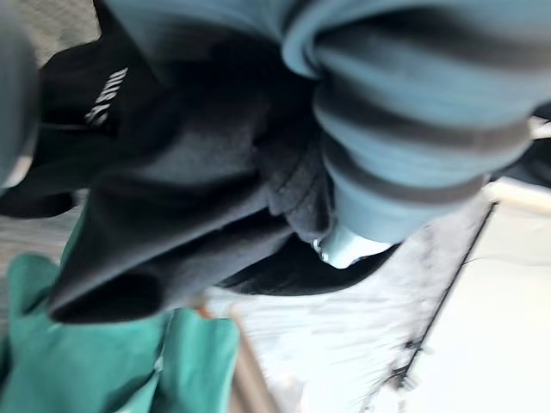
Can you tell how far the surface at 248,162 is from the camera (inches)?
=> 3.4 in
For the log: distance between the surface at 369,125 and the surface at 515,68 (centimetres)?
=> 2.7 cm
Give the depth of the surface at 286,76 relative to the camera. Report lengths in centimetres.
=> 8.5 cm
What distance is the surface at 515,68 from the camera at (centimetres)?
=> 4.8 cm
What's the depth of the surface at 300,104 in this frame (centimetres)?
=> 8.9 cm
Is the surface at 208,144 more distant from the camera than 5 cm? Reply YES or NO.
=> YES
